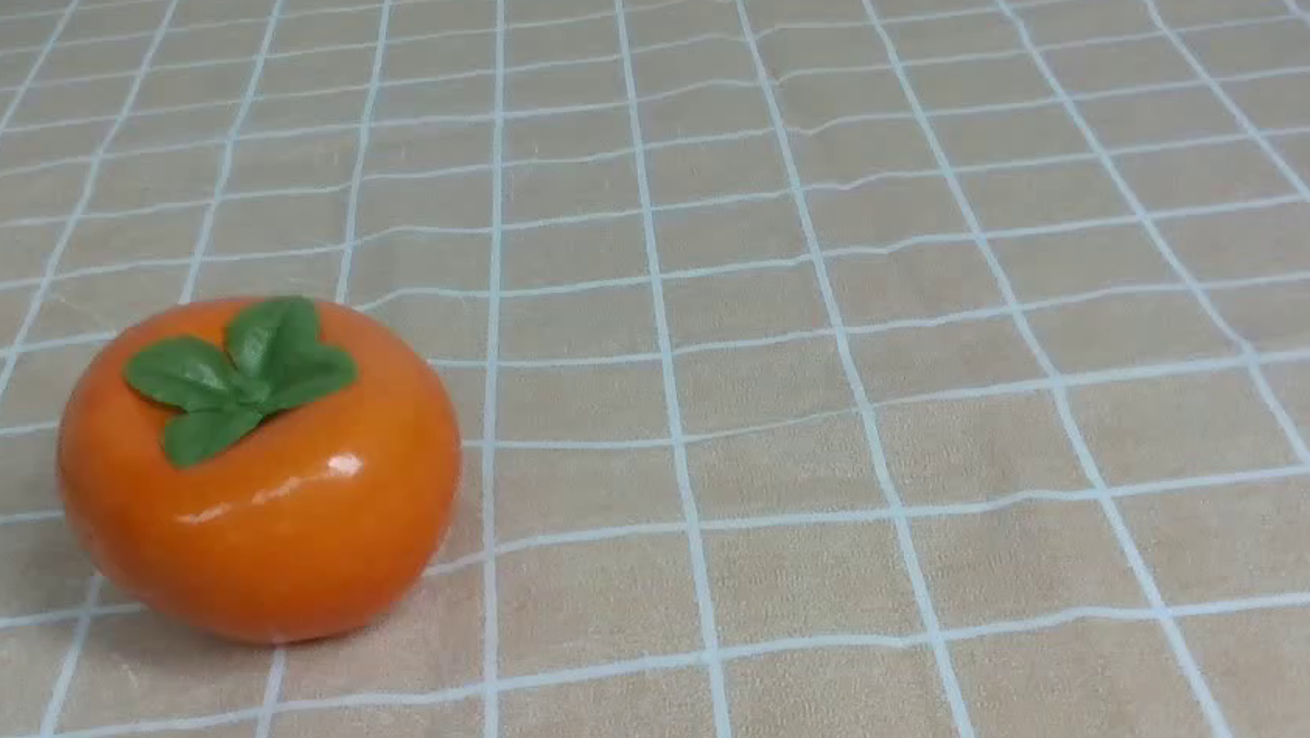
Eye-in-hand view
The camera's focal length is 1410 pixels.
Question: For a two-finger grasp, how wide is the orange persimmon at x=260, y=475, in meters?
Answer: Close to 0.082 m.

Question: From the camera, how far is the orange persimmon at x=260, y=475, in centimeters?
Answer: 28.0 cm.

